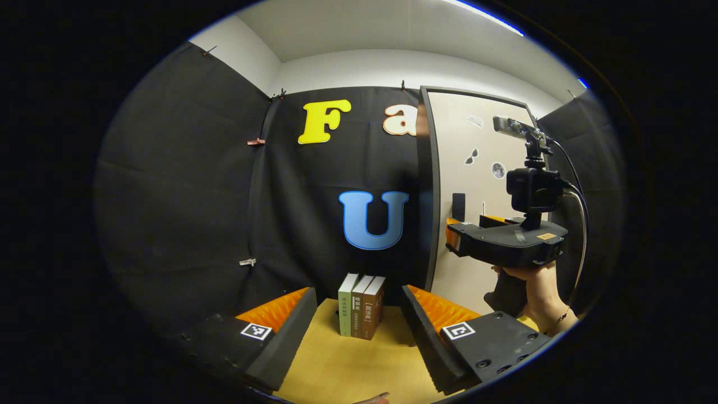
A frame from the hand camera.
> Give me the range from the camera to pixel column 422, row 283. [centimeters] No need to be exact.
about 47 cm
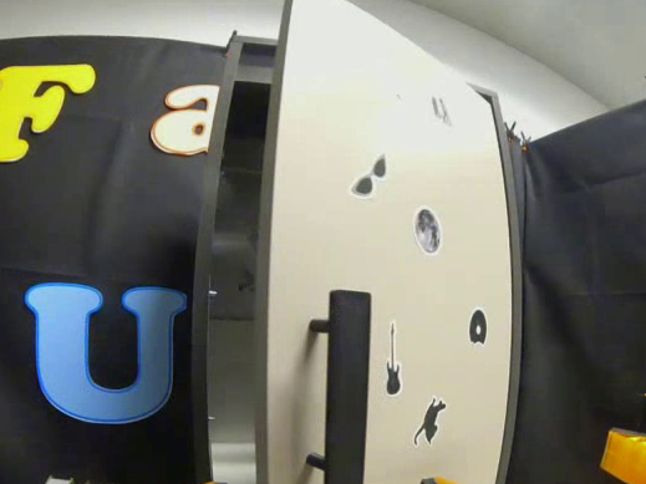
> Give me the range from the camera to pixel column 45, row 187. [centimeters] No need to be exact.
about 76 cm
